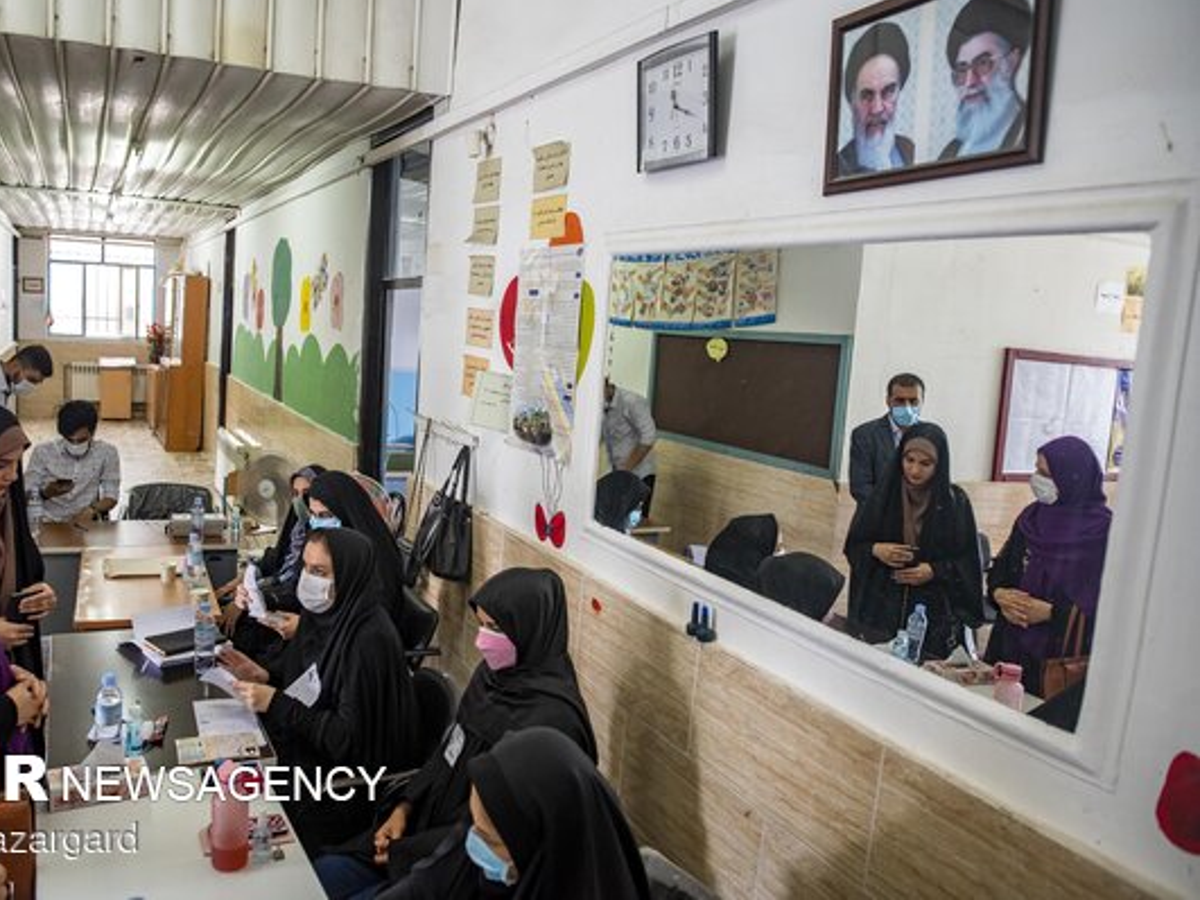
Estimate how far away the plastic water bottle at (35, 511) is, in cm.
491.0
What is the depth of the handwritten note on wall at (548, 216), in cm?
348.8
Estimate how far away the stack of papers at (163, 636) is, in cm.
320.9
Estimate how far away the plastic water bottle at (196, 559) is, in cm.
413.7
